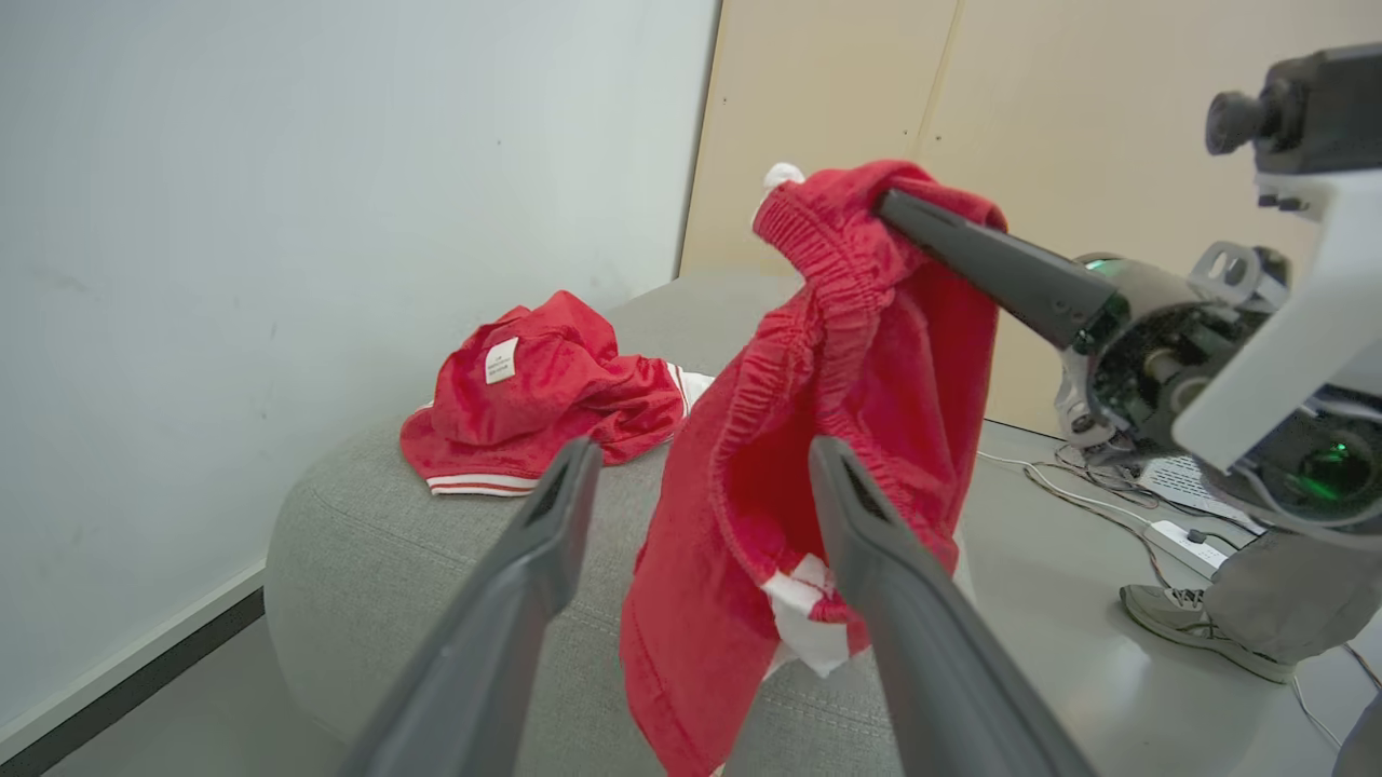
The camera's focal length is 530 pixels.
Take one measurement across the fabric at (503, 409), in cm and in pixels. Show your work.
Physical span ≈ 20.4 cm
Edges: (401, 448), (644, 357)
Span in the image = √((644 − 401)² + (448 − 357)²) = 259 px
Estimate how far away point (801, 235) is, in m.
0.184
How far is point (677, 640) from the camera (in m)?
0.226
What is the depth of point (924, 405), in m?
0.195
